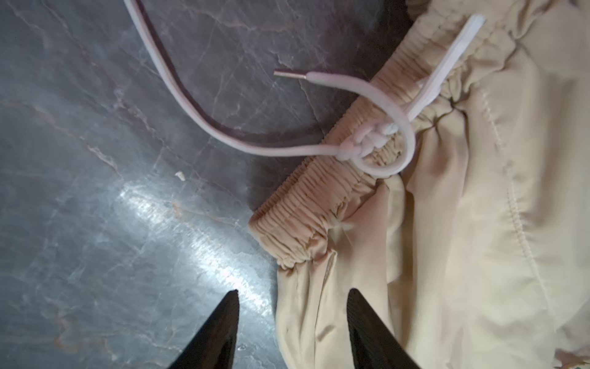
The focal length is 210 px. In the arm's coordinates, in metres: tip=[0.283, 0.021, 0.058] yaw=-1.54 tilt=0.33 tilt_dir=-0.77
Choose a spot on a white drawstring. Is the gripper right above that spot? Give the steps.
White drawstring: at (369, 137)
Spot straight below the gripper: (279, 263)
Offset right in the image: about 0.046 m
Offset up in the image: about 0.068 m
Image right, in the arm's axes = (cos(yaw), sin(yaw)) = (cos(-1.54), sin(-1.54)) = (0.031, -1.000)
Image up, in the arm's axes = (-sin(yaw), cos(yaw)) = (1.000, 0.031)
Move = offset right * image right + offset up * image up = 0.046 * (0.031, -1.000) + 0.068 * (1.000, 0.031) = (0.069, -0.044) m
New position = tip + move = (0.283, 0.021) + (0.069, -0.044) = (0.352, -0.023) m
Length of the move = sqrt(0.069^2 + (-0.044)^2) = 0.082 m
Lined up (within 0.02 m)? 0.082 >= 0.02, so no
